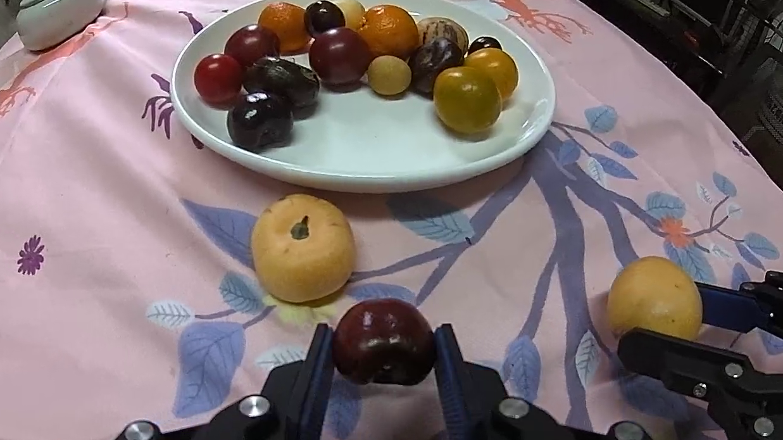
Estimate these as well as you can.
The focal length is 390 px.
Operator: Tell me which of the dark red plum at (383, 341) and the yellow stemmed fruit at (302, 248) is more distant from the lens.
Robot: It would be the yellow stemmed fruit.
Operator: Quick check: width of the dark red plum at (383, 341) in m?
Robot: The dark red plum at (383, 341): about 0.031 meters.
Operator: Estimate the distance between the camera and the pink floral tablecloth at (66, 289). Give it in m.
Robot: I'd say 0.150 meters.
